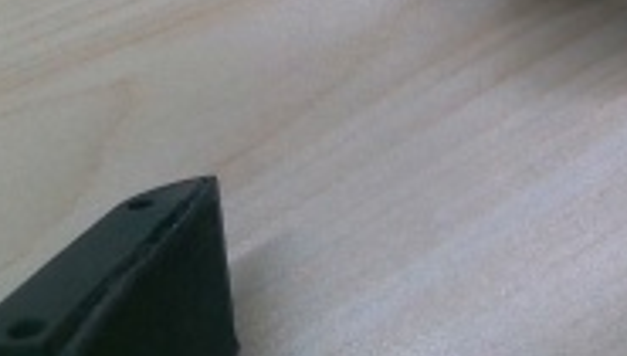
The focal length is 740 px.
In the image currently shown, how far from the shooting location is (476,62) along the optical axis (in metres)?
0.12

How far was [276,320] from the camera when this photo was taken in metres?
0.11

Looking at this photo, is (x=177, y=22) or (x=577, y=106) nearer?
(x=577, y=106)

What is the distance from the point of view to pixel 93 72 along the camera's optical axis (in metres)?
0.14

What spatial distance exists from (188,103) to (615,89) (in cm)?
7.2

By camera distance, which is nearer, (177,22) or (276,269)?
(276,269)

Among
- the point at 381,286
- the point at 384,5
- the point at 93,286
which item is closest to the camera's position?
the point at 93,286

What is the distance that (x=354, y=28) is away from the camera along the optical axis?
132 millimetres

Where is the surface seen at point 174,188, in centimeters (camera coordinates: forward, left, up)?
(9.2, 1.6, -0.1)

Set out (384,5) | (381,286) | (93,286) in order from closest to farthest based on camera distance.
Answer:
1. (93,286)
2. (381,286)
3. (384,5)

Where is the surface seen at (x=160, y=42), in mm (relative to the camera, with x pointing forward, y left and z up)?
(137, 26, 24)

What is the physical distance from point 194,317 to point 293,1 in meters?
0.07

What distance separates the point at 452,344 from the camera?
0.343 ft

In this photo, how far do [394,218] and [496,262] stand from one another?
0.057 ft

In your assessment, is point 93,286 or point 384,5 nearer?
point 93,286

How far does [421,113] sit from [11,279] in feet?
0.22

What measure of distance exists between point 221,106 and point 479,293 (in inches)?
2.11

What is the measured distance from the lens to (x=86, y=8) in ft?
0.47

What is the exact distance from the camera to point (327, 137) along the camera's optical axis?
0.12 m

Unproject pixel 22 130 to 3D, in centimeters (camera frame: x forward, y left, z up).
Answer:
(13.3, 4.7, 0.8)

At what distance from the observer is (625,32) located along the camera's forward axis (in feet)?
0.40

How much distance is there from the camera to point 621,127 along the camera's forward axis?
0.12m
